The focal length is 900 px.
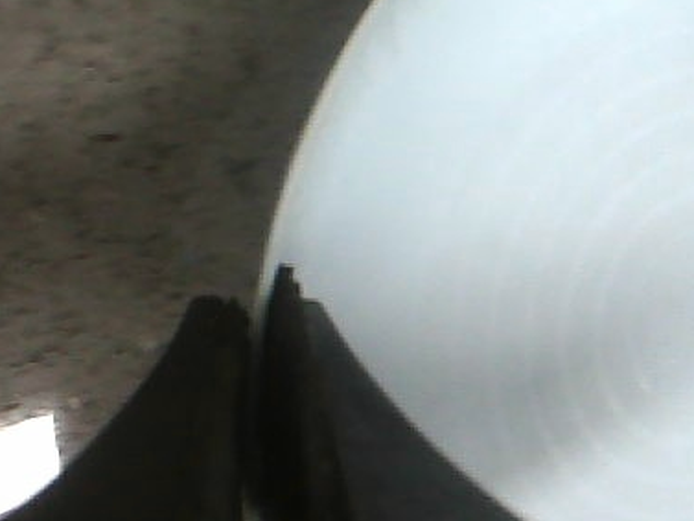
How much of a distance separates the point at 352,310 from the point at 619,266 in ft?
0.178

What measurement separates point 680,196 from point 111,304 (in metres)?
0.120

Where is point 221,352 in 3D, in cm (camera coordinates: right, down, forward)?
(-1.5, 1.1, 10.6)

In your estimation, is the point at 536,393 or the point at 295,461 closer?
the point at 295,461

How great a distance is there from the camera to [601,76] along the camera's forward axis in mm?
165

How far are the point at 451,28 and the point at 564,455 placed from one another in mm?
84

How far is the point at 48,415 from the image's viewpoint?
199mm

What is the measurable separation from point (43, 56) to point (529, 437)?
12.8 centimetres

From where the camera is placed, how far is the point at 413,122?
153mm

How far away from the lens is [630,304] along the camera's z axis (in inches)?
7.07

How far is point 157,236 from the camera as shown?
0.663 feet

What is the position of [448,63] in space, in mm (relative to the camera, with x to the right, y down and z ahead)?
(17, -33, 153)

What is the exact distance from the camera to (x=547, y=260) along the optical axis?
0.171 meters

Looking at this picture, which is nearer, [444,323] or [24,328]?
[444,323]

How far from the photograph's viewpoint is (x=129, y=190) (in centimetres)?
20.0

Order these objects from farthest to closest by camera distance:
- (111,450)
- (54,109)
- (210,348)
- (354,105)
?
(54,109), (354,105), (210,348), (111,450)

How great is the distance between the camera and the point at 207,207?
0.670ft

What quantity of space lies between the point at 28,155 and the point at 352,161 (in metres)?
0.084

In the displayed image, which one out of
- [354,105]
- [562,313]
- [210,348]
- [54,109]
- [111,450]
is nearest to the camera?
[111,450]

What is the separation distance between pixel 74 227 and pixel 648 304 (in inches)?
4.71

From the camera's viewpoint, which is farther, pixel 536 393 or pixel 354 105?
pixel 536 393

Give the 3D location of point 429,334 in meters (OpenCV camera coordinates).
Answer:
(0.014, 0.013, 0.164)

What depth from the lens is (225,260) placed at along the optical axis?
20.6cm
